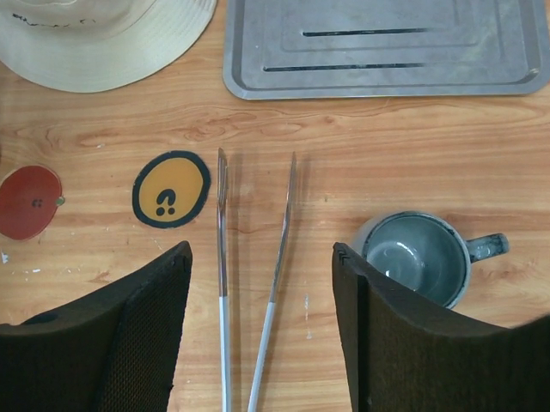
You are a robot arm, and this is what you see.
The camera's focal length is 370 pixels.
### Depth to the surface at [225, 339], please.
13.8 inches

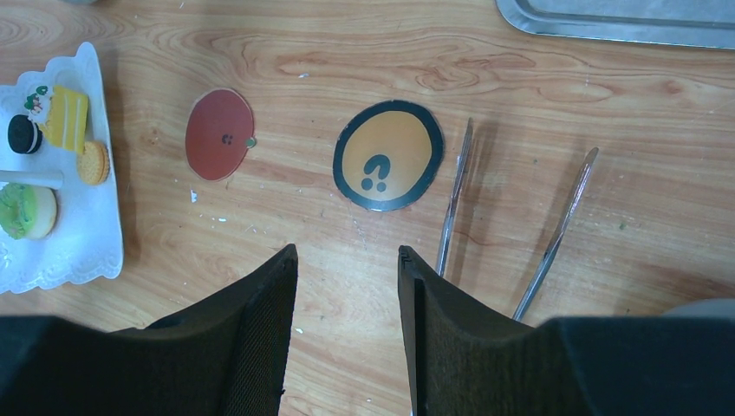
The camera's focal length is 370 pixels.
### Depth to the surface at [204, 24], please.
14.1 inches

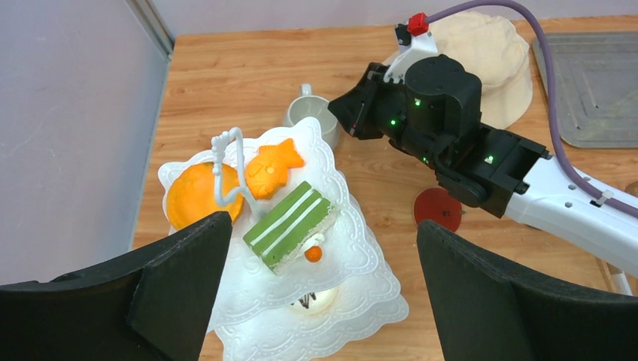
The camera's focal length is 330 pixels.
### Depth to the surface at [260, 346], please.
13.0 inches

